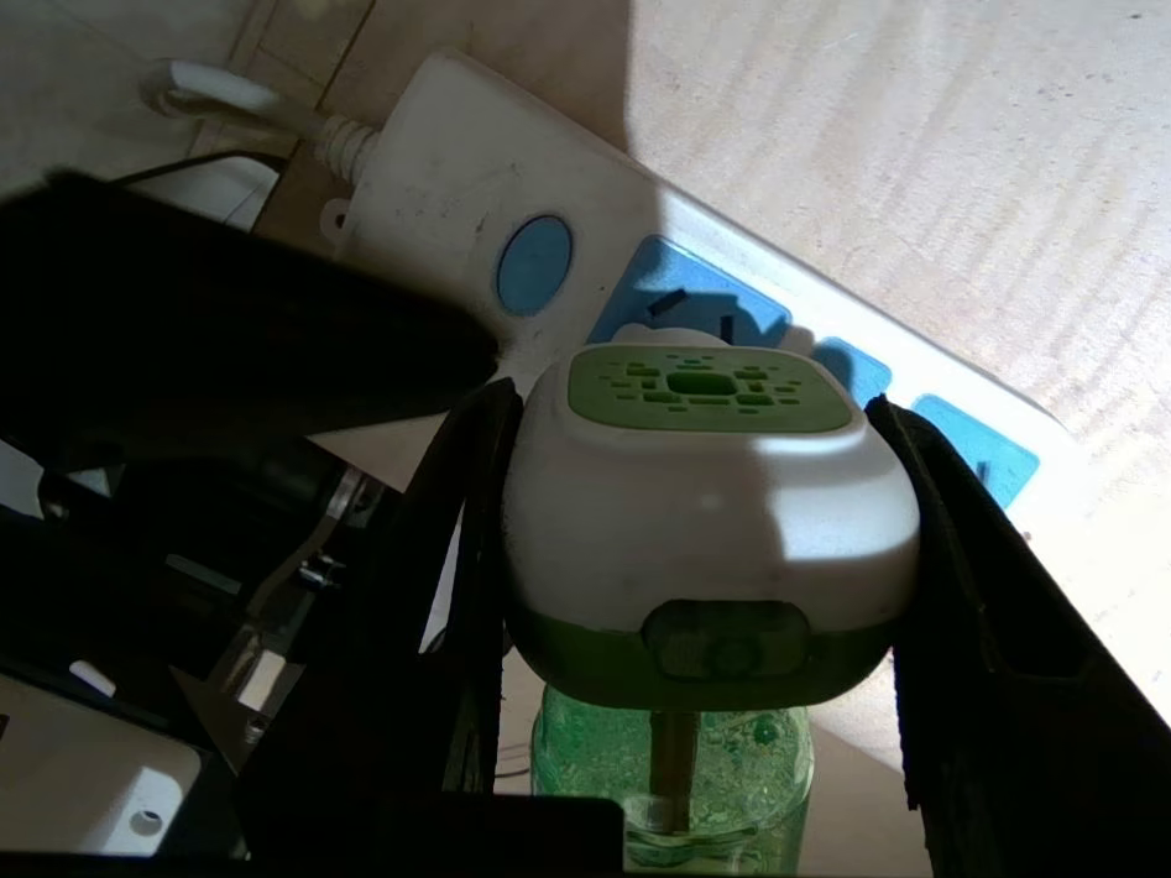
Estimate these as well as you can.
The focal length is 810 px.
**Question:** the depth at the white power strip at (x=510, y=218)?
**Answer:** 17.6cm

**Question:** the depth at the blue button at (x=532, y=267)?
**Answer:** 17.6cm

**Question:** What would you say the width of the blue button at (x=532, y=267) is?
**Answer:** 1.5cm

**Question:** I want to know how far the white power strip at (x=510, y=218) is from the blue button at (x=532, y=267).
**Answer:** 1.2cm

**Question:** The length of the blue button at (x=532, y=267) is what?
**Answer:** 2.3cm

